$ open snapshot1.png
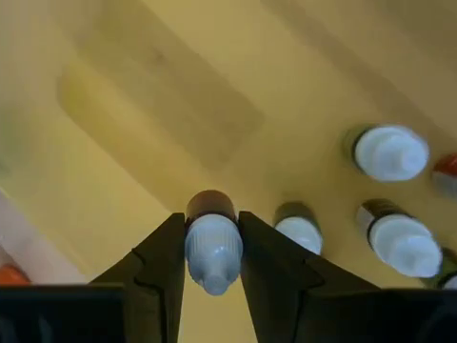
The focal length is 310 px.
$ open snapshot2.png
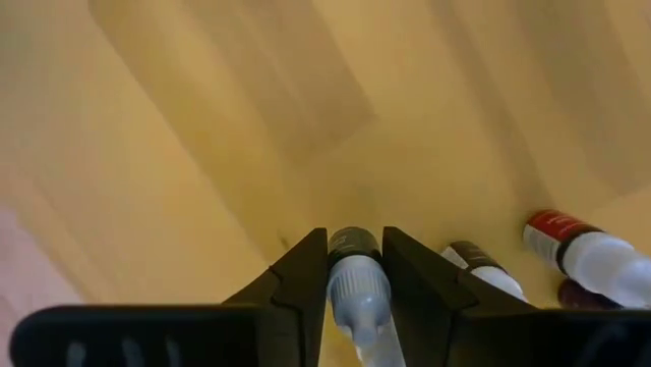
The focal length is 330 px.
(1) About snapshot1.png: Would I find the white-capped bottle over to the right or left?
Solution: right
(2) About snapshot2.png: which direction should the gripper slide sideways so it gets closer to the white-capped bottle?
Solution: right
